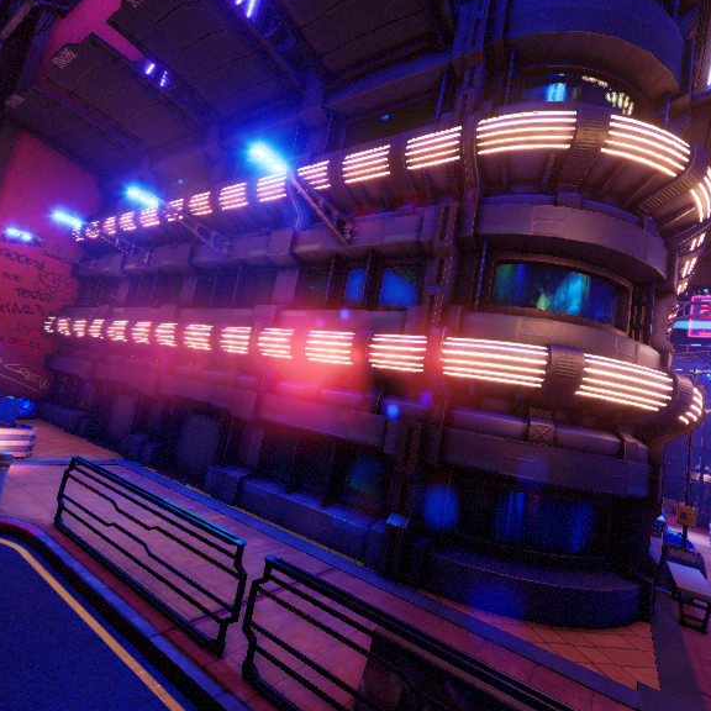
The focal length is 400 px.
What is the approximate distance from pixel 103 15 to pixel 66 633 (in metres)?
27.3

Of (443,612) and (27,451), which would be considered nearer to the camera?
(443,612)

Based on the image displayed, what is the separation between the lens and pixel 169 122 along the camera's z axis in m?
15.6

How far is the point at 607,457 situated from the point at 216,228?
13717 millimetres

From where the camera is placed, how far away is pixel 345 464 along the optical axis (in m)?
9.51

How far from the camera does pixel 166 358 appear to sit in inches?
542

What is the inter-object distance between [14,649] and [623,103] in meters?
14.4

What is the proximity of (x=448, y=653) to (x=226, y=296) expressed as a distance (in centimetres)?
1253

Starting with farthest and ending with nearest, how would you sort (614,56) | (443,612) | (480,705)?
(614,56) > (443,612) > (480,705)

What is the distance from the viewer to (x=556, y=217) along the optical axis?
25.4 ft

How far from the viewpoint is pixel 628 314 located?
8626 millimetres

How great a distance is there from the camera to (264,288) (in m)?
12.8

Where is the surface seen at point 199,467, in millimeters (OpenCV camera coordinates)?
(-4853, 3478, 12444)

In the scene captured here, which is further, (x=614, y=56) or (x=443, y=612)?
(x=614, y=56)

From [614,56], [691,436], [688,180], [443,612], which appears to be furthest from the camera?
[691,436]

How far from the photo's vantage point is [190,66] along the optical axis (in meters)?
12.6

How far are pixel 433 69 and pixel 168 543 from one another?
1225 cm

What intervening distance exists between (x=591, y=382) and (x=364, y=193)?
7.05 meters

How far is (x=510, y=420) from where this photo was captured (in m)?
7.50

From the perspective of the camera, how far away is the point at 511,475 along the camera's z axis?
7121mm

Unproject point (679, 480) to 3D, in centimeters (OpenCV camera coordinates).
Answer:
(3472, 1340, 4140)

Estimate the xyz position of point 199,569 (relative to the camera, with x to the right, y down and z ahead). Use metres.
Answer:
(-2.55, 3.51, 6.55)

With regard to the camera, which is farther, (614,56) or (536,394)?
(614,56)
